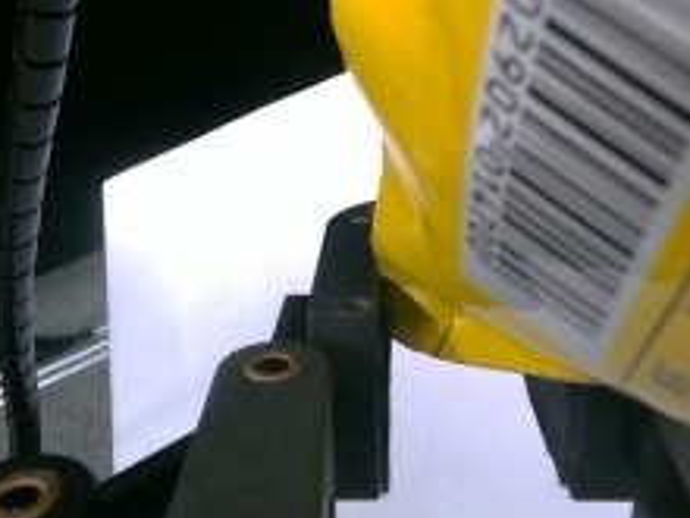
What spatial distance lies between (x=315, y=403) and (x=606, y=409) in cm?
3.7

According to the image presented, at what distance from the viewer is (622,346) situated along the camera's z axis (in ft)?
0.201

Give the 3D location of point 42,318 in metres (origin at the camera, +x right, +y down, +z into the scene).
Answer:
(-0.562, 0.109, 1.327)

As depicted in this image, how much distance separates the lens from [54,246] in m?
1.161

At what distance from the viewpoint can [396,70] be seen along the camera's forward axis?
6.3 centimetres

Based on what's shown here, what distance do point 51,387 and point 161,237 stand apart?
101.7cm

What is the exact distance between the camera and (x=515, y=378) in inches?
9.25

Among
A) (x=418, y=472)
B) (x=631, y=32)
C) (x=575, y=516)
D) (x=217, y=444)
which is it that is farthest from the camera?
(x=418, y=472)

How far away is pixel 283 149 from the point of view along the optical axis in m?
0.368

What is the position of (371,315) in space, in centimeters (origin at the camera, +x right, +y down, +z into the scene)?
(0.3, 0.7, 8.1)

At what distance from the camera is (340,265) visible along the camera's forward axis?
0.303ft

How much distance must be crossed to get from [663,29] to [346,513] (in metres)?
0.208

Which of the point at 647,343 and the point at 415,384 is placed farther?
the point at 415,384

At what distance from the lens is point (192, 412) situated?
0.273 metres

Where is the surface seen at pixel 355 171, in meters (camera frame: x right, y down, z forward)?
(0.006, -0.044, 0.337)

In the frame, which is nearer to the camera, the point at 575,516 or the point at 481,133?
the point at 481,133

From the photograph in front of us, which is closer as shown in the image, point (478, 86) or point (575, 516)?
point (478, 86)

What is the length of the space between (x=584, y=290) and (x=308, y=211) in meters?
0.272

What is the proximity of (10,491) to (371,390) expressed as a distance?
3.8 centimetres

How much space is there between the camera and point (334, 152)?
35.2cm

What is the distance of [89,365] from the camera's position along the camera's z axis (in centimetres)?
125.5

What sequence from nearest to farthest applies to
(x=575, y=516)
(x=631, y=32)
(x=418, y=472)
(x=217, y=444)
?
(x=631, y=32) < (x=217, y=444) < (x=575, y=516) < (x=418, y=472)
